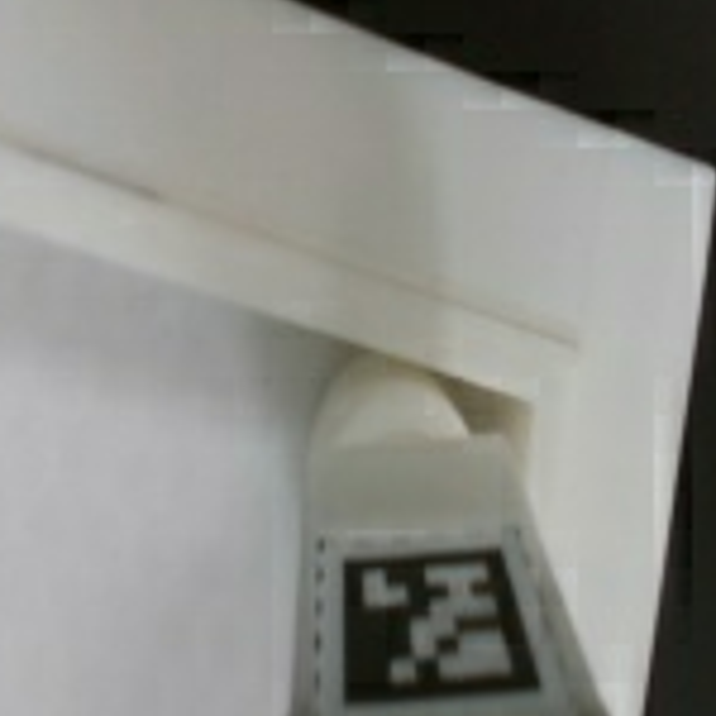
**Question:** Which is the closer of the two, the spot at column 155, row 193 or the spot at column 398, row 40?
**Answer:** the spot at column 155, row 193

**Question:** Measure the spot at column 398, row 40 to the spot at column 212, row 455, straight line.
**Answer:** 6 cm

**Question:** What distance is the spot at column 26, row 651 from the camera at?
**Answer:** 15 cm

